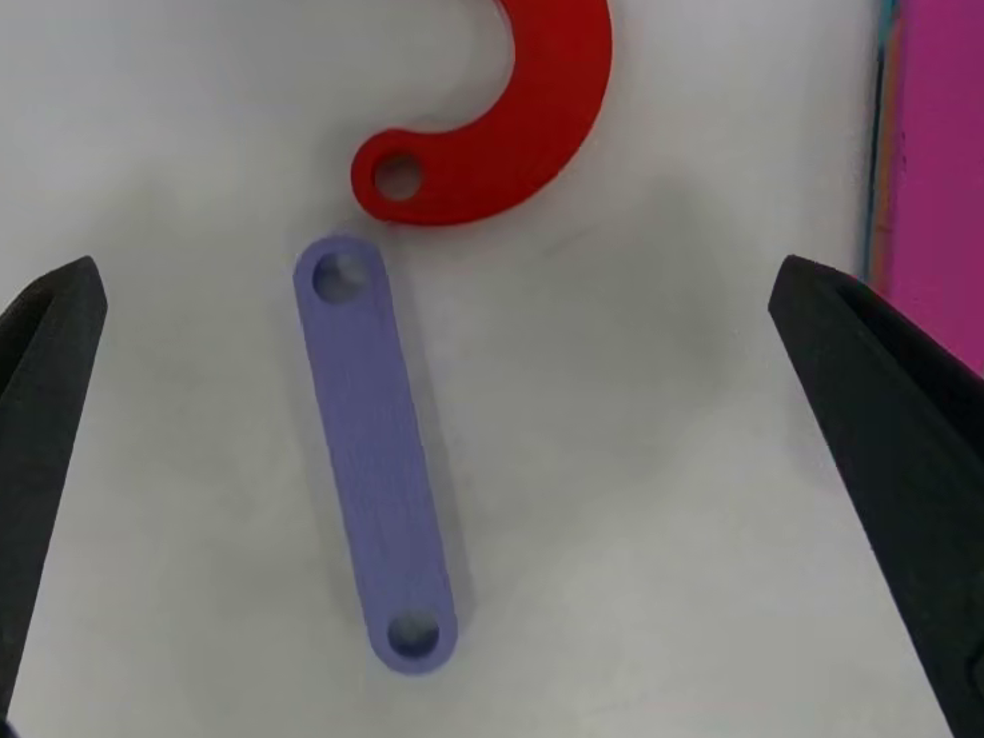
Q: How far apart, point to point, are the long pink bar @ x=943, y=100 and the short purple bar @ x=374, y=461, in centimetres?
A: 12.5 cm
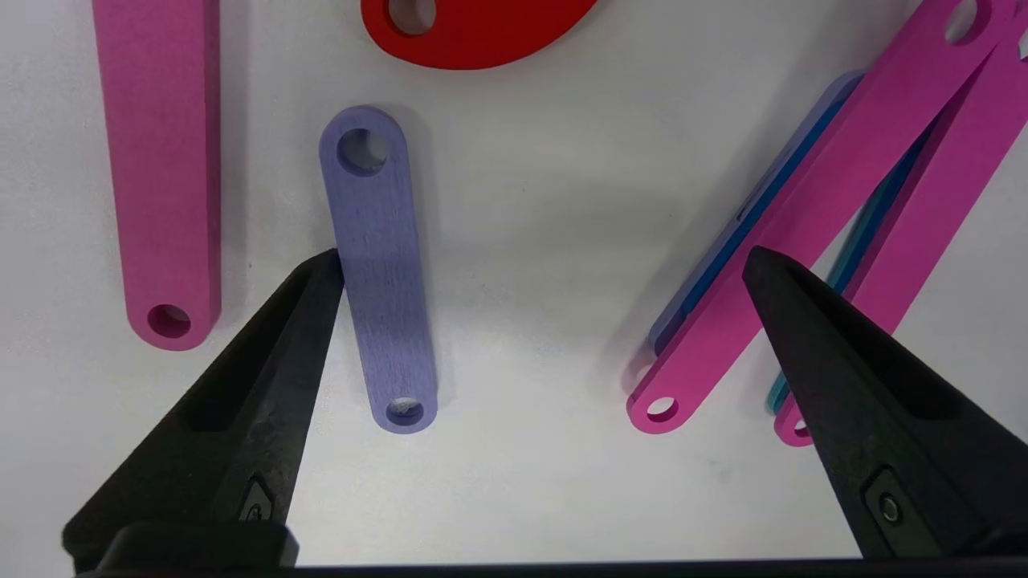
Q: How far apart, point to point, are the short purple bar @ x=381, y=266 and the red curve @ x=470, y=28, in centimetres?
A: 5.4 cm
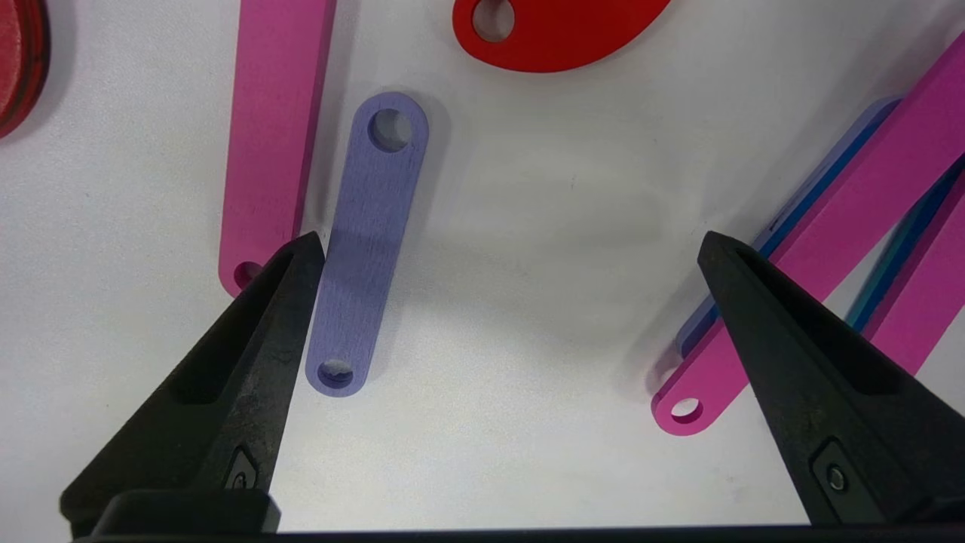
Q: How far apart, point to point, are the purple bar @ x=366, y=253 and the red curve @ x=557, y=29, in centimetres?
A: 7.1 cm
